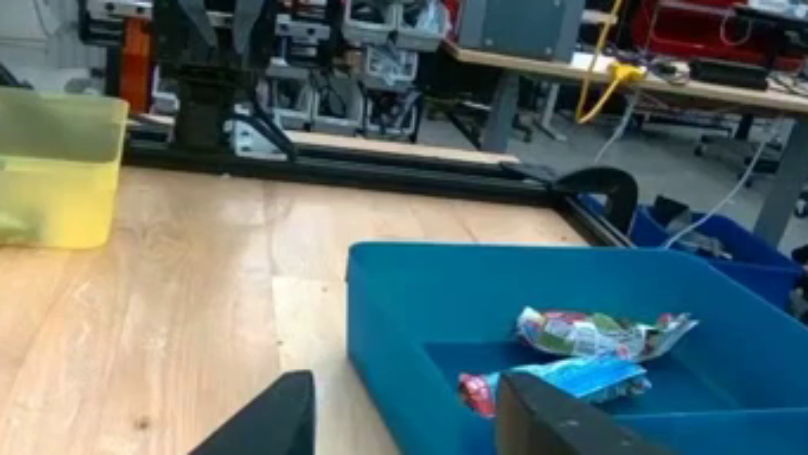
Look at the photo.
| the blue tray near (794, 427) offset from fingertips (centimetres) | right 20, down 14 and forward 21 |
